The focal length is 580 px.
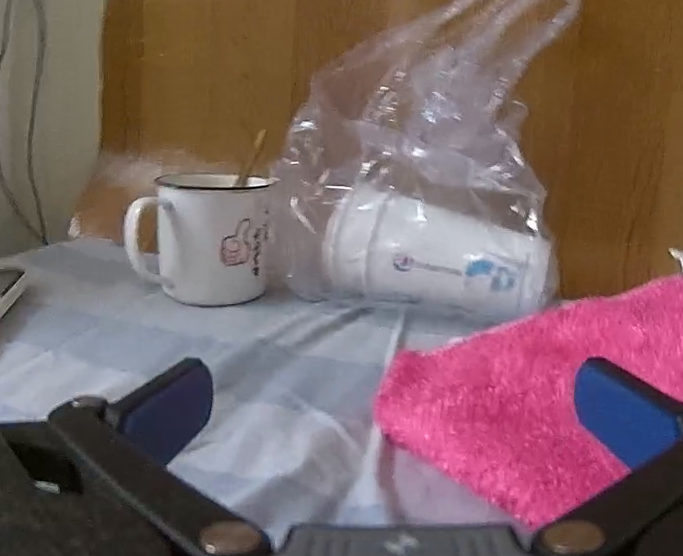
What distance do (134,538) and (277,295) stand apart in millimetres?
387

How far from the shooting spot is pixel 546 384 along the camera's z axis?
0.247 metres

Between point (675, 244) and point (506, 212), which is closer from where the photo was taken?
point (506, 212)

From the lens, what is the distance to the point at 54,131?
629 mm

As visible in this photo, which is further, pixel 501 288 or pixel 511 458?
pixel 501 288

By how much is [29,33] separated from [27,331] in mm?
448

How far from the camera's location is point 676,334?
0.237m

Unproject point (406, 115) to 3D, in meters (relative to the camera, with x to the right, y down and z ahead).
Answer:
(0.048, -0.123, 0.427)

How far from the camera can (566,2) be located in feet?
1.368

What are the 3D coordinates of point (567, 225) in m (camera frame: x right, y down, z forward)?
(0.212, -0.047, 0.518)

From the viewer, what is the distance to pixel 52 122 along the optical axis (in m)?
0.626

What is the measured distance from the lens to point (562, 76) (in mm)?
477

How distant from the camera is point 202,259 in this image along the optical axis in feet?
1.351

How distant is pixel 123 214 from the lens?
598mm

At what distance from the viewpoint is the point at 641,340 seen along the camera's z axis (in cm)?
24.5

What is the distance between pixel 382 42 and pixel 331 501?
381 mm

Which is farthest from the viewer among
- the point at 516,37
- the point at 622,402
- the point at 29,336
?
the point at 516,37

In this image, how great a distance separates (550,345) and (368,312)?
17.3cm

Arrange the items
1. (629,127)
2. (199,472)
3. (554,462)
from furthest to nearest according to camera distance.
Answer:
(629,127) > (199,472) > (554,462)

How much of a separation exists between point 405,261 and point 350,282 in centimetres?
4.3

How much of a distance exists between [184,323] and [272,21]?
0.321 m

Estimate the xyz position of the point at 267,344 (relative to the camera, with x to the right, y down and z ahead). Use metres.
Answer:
(-0.045, 0.041, 0.354)

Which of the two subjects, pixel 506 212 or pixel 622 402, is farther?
pixel 506 212
